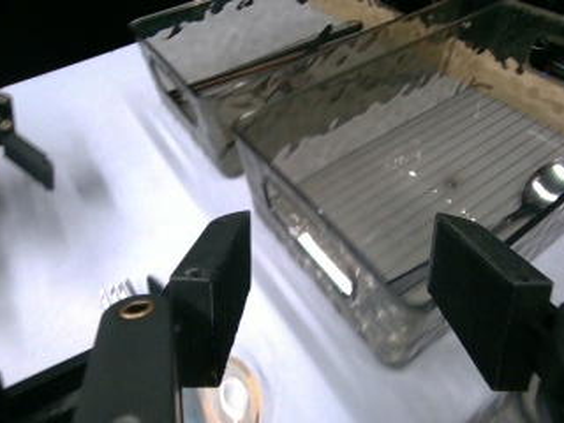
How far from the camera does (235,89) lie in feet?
0.841

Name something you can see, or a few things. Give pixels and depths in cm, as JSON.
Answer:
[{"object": "spoon", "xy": [550, 187], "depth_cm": 26.5}]

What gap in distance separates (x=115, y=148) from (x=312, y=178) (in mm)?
186

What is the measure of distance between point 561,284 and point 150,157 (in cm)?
32.1

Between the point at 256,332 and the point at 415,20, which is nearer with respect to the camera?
the point at 256,332

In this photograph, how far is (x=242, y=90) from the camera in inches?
10.22

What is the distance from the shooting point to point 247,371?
0.211m

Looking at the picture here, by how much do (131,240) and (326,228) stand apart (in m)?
0.169

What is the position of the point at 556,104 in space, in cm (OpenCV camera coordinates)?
(22.7, -8.8, 30.3)

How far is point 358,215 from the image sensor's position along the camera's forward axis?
10.66 inches

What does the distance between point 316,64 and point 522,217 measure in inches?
7.17

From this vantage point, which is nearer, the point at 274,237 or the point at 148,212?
the point at 274,237

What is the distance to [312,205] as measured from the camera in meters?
0.181

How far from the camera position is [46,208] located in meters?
0.316

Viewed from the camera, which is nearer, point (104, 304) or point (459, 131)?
point (104, 304)

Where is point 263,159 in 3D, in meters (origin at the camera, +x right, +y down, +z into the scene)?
(-0.009, -0.028, 0.206)

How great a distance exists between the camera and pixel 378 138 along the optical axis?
1.054 feet

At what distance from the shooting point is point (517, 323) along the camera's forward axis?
0.222ft
